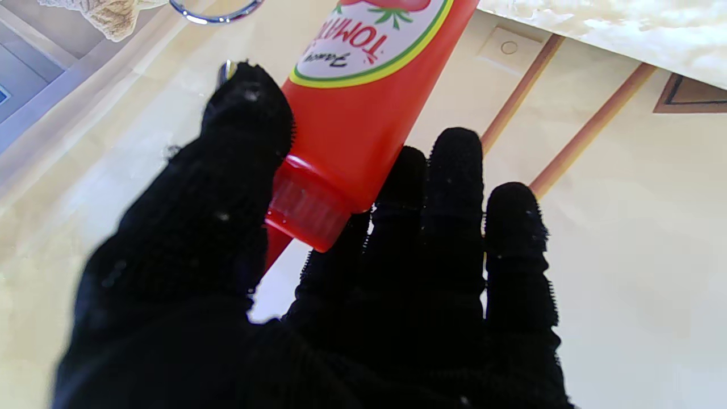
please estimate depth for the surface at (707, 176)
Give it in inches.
Roughly 7.9 inches
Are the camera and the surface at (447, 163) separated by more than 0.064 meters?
Yes
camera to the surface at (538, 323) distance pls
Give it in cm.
Roughly 10.6 centimeters
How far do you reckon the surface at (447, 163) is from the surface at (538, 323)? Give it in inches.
Roughly 2.5 inches
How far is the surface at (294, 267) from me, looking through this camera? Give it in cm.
Roughly 24.6 centimeters
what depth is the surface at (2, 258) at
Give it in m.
Roughly 0.259 meters
